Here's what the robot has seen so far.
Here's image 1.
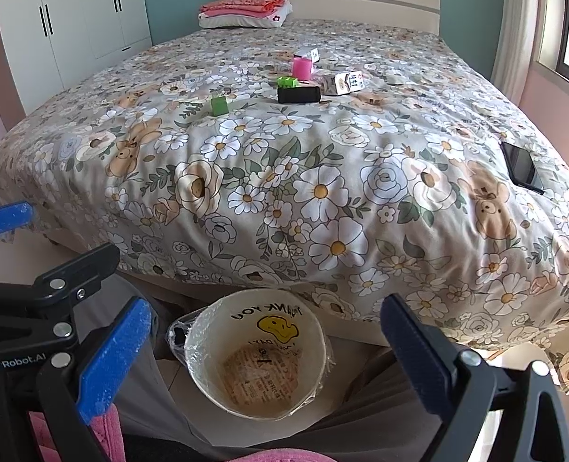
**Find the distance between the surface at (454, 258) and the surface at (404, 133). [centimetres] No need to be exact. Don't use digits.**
twenty-three centimetres

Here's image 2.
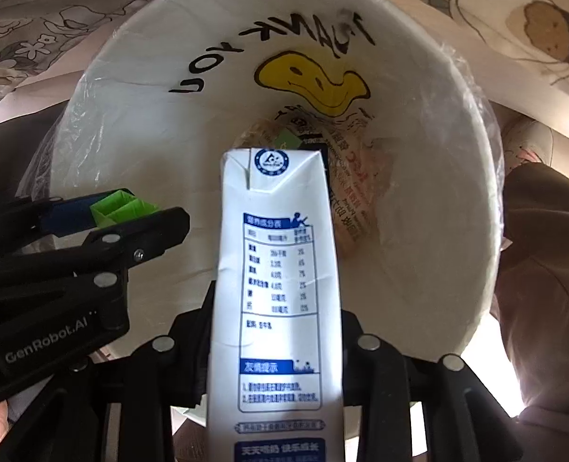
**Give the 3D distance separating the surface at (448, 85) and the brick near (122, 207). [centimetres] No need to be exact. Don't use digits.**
fifteen centimetres

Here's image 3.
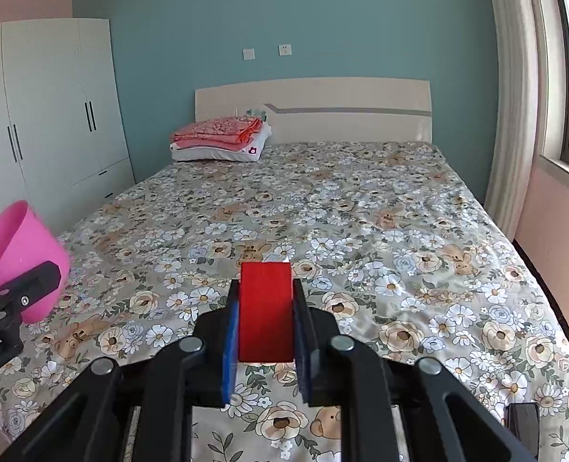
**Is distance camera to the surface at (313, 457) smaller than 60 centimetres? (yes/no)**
yes

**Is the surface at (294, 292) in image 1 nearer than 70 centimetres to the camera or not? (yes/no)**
yes

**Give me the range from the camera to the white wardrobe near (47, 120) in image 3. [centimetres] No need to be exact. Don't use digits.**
one hundred fifty-one centimetres

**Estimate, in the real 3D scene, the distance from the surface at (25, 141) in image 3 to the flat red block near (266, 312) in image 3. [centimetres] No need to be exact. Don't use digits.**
two hundred thirty-one centimetres

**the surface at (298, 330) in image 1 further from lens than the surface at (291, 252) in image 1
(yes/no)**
yes

